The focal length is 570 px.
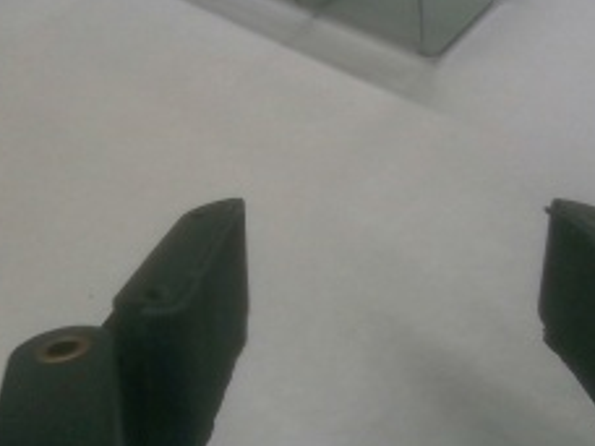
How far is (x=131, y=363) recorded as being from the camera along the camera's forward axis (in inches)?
2.74

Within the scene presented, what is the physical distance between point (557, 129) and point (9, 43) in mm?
247

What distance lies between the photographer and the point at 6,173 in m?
0.222

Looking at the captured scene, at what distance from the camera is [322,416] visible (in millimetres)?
146

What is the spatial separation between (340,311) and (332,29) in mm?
125

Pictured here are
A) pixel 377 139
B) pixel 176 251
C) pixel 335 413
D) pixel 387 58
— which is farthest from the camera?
pixel 387 58

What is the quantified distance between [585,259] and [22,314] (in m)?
0.165

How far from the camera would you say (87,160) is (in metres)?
0.217

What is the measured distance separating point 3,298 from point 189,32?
0.131 metres

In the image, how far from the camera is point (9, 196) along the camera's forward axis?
0.215 meters

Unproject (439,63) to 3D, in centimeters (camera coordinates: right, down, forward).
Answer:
(5.3, -5.9, 20.5)

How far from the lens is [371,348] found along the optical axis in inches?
5.99

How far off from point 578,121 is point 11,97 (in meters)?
0.226

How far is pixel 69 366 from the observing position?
0.067 metres

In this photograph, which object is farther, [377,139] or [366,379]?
[377,139]

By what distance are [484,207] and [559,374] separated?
0.053 meters

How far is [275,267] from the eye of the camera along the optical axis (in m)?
0.173

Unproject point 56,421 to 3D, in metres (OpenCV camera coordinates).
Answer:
(-0.024, 0.020, 0.059)

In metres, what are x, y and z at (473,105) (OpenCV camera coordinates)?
(0.061, -0.041, 0.191)

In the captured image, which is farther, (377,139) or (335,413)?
(377,139)

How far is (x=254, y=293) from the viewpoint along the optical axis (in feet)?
0.556

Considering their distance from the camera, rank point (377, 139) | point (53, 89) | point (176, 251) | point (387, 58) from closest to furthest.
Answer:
point (176, 251), point (377, 139), point (387, 58), point (53, 89)
